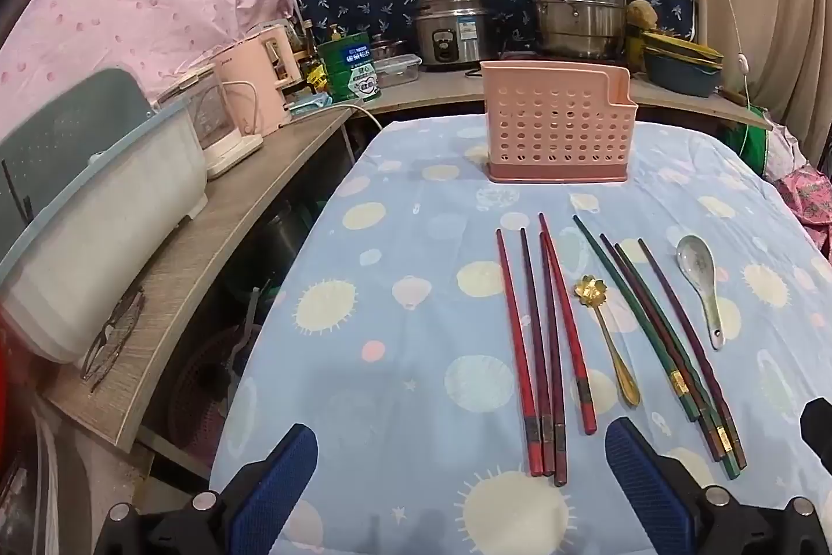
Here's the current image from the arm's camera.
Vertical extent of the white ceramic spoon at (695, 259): 2.4cm.
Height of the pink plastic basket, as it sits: 14.0cm.
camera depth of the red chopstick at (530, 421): 22.1cm.
